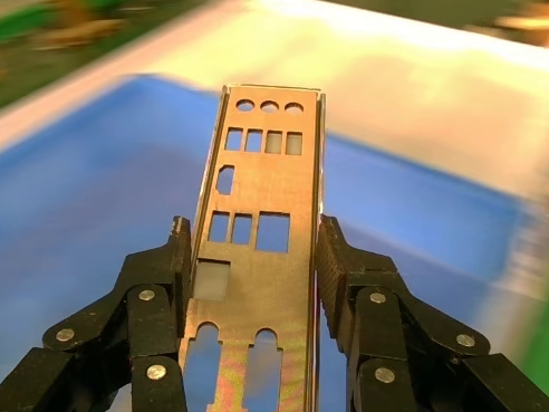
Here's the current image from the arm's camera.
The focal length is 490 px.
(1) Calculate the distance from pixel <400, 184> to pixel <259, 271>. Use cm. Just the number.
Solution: 28.2
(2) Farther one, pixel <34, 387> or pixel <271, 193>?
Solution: pixel <271, 193>
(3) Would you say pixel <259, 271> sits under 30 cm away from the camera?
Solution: yes
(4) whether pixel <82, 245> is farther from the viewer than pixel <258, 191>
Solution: yes
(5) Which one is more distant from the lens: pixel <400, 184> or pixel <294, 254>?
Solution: pixel <400, 184>
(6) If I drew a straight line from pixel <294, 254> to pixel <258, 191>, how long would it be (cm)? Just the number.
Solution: 3.1
